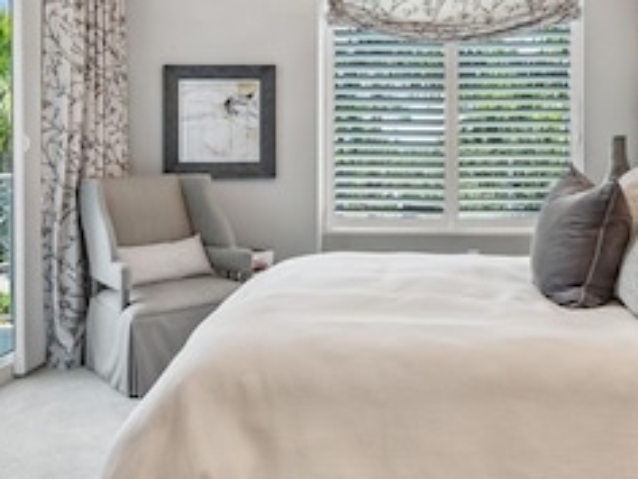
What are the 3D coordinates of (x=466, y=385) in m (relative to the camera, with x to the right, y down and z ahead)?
(0.33, 0.32, 1.81)

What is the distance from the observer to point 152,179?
15.2 feet

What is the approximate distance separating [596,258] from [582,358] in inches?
22.0

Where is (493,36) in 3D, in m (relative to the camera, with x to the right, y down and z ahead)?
(1.11, -1.29, 4.91)

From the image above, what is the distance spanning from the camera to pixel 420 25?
4.92 m

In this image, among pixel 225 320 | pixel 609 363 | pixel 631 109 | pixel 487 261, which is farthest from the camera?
pixel 631 109

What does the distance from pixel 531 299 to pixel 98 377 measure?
2.61 m

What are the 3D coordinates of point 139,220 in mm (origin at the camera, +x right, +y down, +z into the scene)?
(-953, -123, 4510)

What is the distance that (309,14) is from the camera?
4.87 meters

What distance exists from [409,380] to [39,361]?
10.0 ft

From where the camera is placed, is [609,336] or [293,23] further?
[293,23]

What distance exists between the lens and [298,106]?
4984mm

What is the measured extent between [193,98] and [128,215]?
940 millimetres

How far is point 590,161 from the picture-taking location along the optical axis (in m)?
4.90

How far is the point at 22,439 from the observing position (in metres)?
3.42

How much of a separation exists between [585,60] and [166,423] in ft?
12.8

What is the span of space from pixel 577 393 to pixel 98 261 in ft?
10.1

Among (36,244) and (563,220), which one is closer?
(563,220)

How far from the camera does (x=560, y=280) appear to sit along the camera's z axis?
232cm

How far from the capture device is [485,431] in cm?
180

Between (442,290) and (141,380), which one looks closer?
(442,290)

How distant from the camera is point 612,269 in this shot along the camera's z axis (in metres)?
2.27

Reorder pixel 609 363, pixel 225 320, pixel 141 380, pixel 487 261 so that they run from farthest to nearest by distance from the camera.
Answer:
1. pixel 141 380
2. pixel 487 261
3. pixel 225 320
4. pixel 609 363
